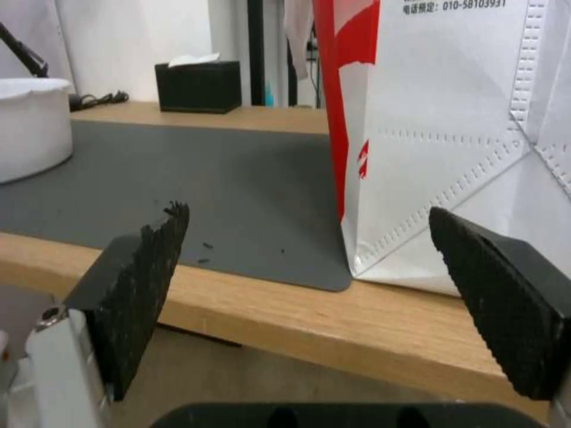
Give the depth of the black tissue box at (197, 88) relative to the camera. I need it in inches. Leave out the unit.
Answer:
30.4
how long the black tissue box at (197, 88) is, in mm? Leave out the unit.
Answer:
228
